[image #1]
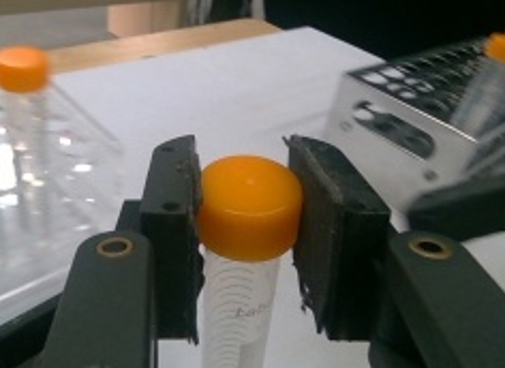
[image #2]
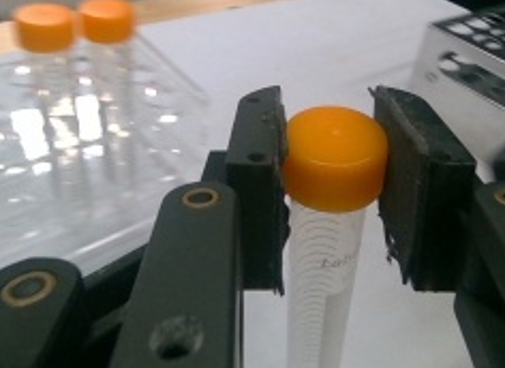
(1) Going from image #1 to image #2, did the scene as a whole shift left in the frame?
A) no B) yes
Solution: A
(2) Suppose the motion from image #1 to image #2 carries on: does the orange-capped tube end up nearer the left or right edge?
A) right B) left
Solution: A
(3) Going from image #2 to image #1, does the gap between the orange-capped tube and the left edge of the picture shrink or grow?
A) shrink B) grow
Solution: A
